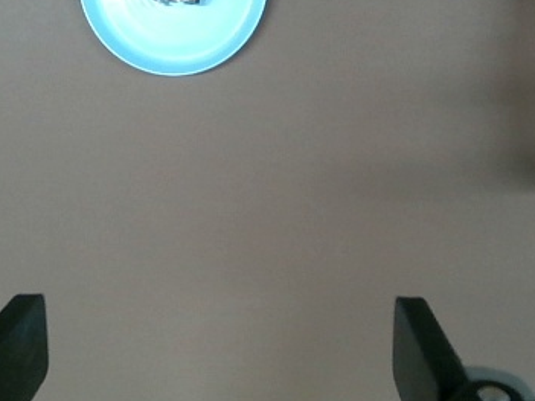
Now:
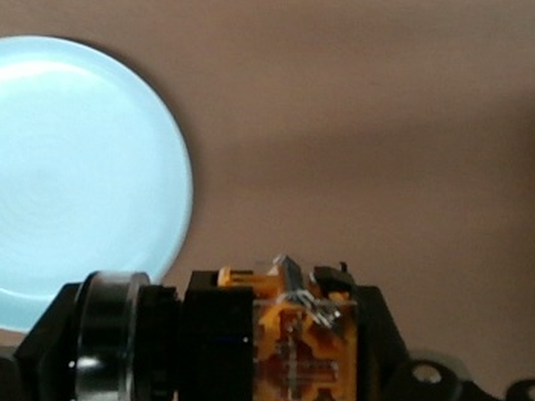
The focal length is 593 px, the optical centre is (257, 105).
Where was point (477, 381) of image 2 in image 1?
[459, 146]
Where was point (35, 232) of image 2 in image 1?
[169, 11]
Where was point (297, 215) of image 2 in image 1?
[338, 14]
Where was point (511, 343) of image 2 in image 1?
[485, 120]
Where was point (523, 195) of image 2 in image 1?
[498, 12]
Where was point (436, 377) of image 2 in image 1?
on the gripper
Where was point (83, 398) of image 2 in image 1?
moved
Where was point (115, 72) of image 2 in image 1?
out of view
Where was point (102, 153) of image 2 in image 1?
out of view
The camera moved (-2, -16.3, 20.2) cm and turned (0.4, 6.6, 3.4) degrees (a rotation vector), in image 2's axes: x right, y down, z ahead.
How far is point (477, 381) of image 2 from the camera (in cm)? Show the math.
Match in image 1: (459, 146)
Lens distortion: small
With the camera's turn undone = (459, 146) rotated by (-0.4, -6.6, -3.4) degrees = (388, 139)
Disparity in y = 139 - 381 = -242 px
Pixels from centre = 139 - 105 = 34 px
Depth = (focal length · move down - pixels from centre · move ahead) / disparity = (593 · (-16.3) - 34 · 20.2) / (-242) = (-9665.9 - 686.8) / (-242) = -10352.7 / (-242) = 42.8 cm
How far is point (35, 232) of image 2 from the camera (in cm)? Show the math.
Match in image 1: (169, 11)
Lens distortion: small
With the camera's turn undone = (169, 11) rotated by (-0.4, -6.6, -3.4) degrees = (92, 21)
Disparity in y = 21 - 232 = -211 px
Pixels from centre = 21 - 105 = -84 px
Depth = (focal length · move down - pixels from centre · move ahead) / disparity = (593 · (-16.3) - (-84) · 20.2) / (-211) = (-9665.9 - (-1696.8)) / (-211) = -7969.1 / (-211) = 37.8 cm
